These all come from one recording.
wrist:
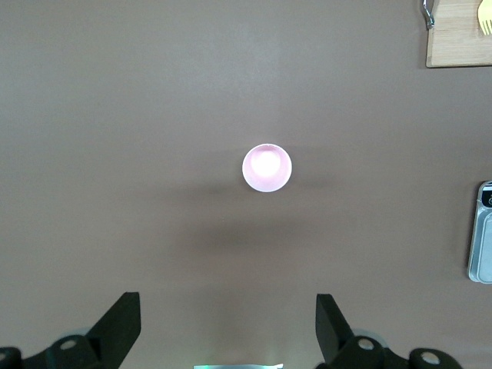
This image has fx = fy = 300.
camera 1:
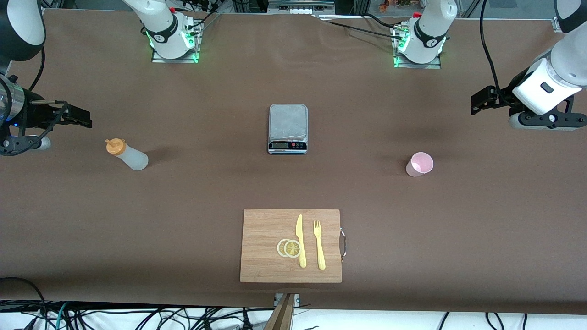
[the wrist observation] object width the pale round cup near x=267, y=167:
8.0 cm
